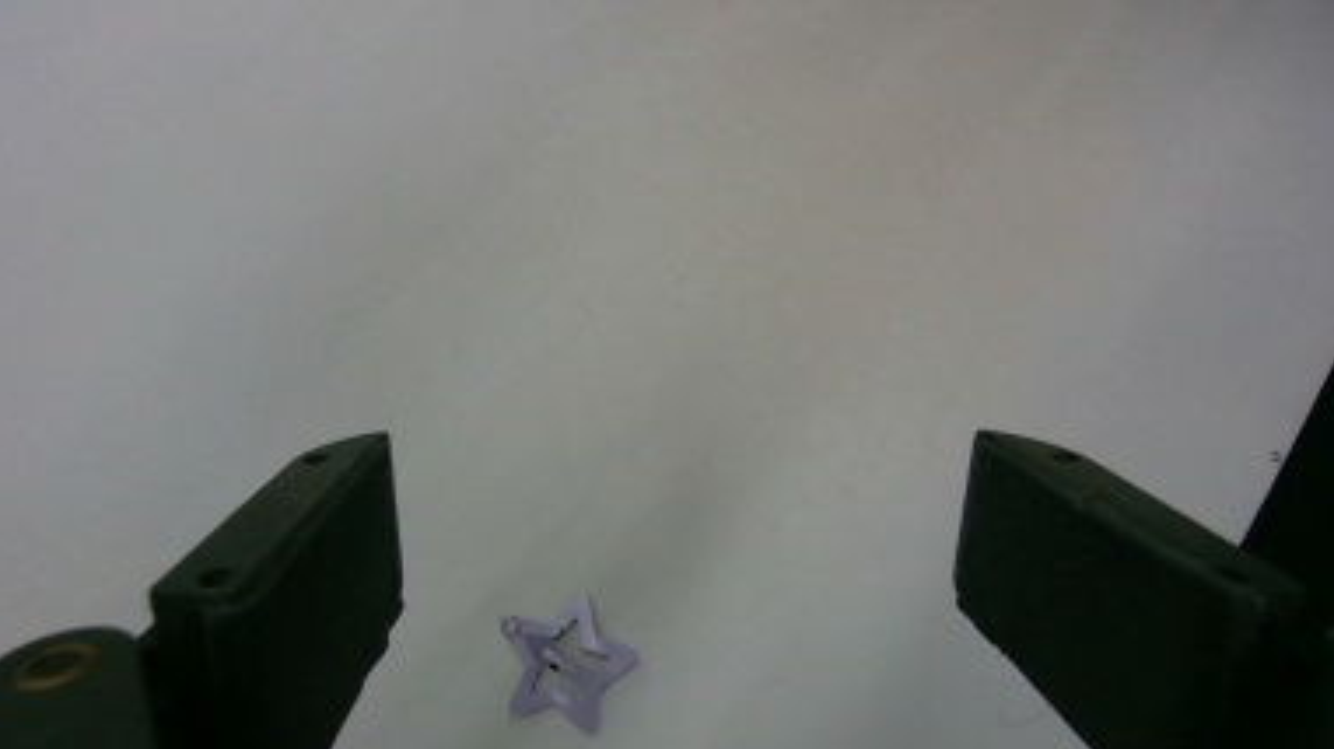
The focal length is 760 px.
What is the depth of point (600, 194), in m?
0.207
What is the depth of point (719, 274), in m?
0.200
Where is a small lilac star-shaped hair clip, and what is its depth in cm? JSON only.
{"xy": [575, 659], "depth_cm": 17.0}
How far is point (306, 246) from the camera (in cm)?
20.0
